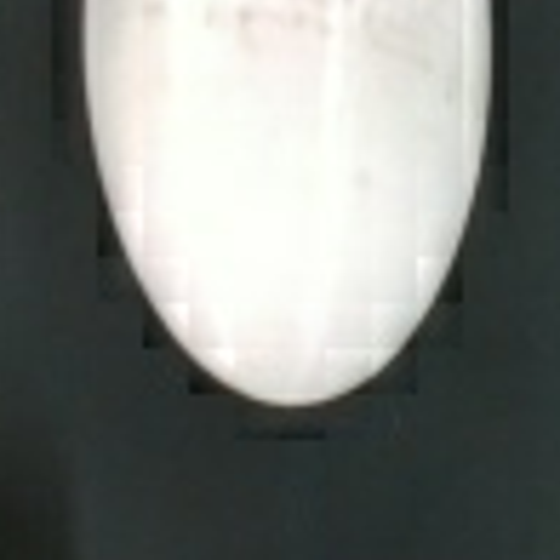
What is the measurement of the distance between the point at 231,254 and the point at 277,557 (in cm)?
6.2

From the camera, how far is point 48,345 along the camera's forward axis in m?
0.186

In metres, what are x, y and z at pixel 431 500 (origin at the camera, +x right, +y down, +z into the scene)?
(0.029, 0.024, 0.171)

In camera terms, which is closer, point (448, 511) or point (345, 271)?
point (345, 271)

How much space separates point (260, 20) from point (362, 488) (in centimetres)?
7.4

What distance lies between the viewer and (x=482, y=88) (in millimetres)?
130

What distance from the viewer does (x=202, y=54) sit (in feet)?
0.386

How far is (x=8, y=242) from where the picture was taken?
0.187 meters

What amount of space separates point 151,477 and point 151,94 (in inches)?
2.76

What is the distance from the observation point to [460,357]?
0.555 feet

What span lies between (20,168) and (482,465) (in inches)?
3.74

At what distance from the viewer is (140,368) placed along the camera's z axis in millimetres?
183

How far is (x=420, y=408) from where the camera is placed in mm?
171

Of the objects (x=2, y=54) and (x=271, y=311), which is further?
(x=2, y=54)

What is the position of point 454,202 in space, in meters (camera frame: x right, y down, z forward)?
(0.025, -0.006, 0.129)

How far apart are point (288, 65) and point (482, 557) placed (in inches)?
3.13

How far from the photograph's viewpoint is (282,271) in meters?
0.125

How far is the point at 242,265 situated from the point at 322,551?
6.0 centimetres

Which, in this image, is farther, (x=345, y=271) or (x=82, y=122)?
(x=82, y=122)

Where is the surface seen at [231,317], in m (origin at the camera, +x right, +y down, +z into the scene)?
(-0.007, 0.003, 0.130)

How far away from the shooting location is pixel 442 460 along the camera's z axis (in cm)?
17.0
